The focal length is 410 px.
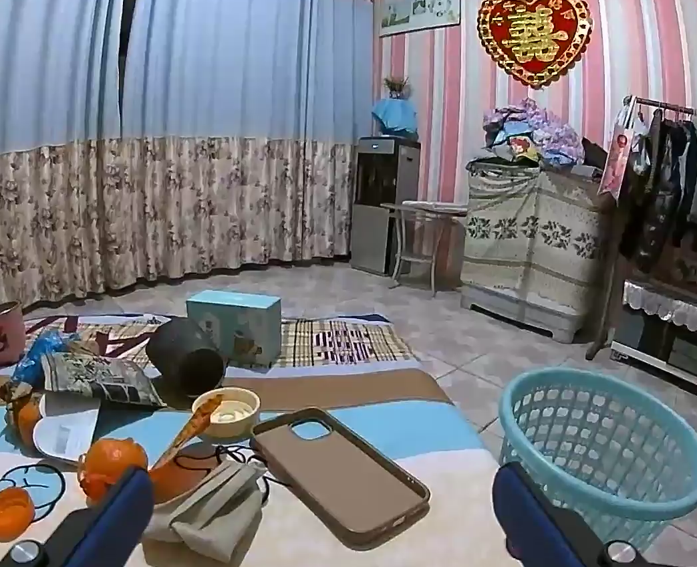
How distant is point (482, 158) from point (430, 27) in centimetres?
142.5

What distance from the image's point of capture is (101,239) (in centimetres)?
215.8

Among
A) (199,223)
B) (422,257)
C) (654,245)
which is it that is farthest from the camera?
(422,257)

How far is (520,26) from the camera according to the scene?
89.20 inches

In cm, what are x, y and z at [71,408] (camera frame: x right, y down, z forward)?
(-23.6, 9.9, 28.2)

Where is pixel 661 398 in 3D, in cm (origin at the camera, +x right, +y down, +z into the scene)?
(143.0, 44.4, 141.1)

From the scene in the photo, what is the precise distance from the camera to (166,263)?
2514 mm

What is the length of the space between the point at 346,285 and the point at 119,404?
2407 mm

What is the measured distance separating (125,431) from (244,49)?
2848mm

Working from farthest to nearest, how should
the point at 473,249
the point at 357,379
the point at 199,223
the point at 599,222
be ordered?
1. the point at 199,223
2. the point at 473,249
3. the point at 599,222
4. the point at 357,379

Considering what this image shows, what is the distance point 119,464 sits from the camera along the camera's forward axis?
226 millimetres

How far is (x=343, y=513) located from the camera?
24.4 cm

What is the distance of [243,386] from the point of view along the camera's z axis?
41.4 cm

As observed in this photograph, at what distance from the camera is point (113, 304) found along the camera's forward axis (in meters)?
2.12

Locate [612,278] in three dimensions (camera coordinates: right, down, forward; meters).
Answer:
(1.447, -0.081, 1.934)

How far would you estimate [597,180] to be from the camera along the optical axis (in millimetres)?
1719

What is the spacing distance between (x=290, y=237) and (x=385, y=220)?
0.72 m

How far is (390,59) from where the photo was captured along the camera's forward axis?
310.3 cm

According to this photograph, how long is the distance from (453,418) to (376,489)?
0.13 meters

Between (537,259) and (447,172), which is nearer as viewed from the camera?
(537,259)

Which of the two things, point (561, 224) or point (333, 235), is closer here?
point (561, 224)

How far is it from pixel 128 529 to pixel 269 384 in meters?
0.36

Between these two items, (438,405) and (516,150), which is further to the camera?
(516,150)
